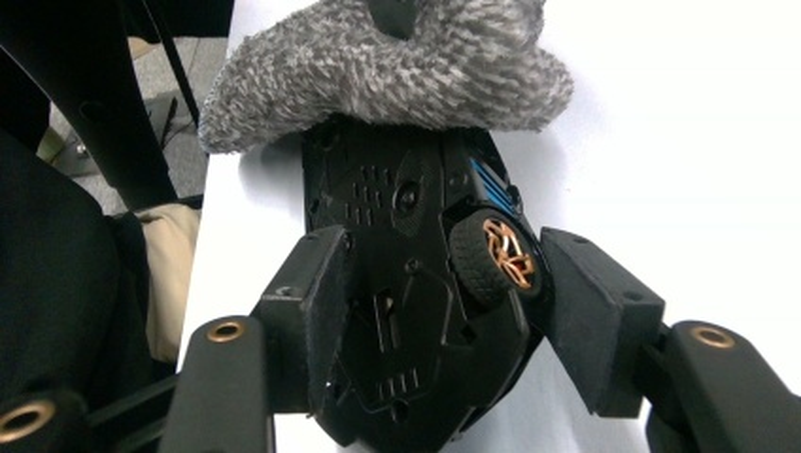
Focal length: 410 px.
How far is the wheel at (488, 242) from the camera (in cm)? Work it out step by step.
True span ≈ 1.5 cm
Endpoints: (478, 213), (506, 289)
Span in the image = √((506 - 478)² + (289 - 213)²) = 81 px
Depth = focal length × true span / span in the image = 410 × 1.5 / 81 = 7.6 cm
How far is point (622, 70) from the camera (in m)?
0.206
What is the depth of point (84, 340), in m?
0.189
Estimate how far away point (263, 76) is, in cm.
12.2
